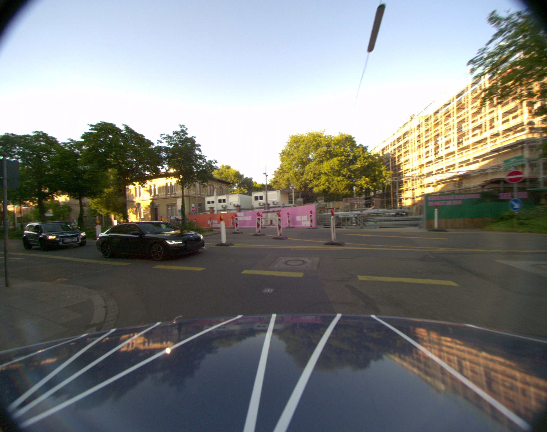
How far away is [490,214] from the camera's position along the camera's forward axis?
36.0 feet

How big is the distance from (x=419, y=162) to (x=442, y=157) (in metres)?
7.21

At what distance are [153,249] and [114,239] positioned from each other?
238cm

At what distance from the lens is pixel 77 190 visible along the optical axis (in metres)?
17.8

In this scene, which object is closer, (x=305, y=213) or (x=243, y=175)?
(x=305, y=213)

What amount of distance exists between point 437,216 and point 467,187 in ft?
80.3

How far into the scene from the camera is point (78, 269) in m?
6.96

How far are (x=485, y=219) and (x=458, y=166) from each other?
2833cm

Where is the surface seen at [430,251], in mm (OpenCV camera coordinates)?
(5361, 1132, 6614)

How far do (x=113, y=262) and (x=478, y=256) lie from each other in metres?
12.6

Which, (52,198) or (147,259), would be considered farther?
(52,198)

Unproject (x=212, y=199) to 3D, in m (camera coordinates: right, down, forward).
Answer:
(-11.65, -3.50, 36.18)

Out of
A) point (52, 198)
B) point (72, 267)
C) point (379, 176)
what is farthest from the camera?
point (379, 176)

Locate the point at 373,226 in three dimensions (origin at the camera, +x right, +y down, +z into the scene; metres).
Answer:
(7.15, 0.60, 13.96)

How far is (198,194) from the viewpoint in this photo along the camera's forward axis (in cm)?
3928

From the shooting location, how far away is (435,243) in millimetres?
7765

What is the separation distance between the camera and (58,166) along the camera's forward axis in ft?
54.9

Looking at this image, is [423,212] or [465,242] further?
[423,212]

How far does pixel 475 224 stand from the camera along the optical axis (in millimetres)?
11058

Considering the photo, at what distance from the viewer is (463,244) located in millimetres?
7313

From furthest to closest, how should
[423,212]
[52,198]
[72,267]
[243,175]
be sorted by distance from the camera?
1. [243,175]
2. [52,198]
3. [423,212]
4. [72,267]

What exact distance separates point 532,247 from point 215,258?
10823 millimetres

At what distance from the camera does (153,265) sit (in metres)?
6.78
